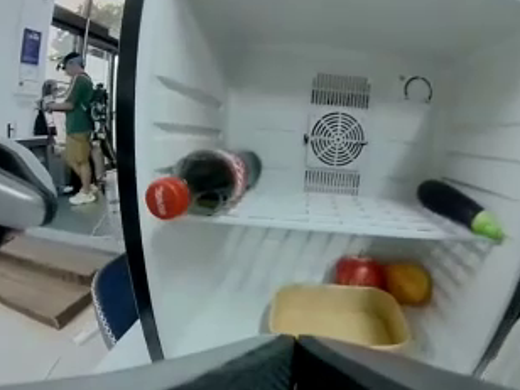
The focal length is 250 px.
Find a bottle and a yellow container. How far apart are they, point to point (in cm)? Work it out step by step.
Bottle: pixel (206, 183), depth ≈ 22.5 cm
Yellow container: pixel (353, 314), depth ≈ 36.2 cm
Difference in the image plane ≈ 24.6 cm
Depth difference = 36.2 - 22.5 = 13.7 cm
Total distance = sqrt(difference in the image plane^2 + depth difference^2) = sqrt(24.6^2 + 13.7^2) = 28.2 cm
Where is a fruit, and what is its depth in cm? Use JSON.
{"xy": [409, 284], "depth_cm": 37.7}
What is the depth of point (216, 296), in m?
0.402
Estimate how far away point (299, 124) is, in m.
0.384
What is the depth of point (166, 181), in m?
0.169
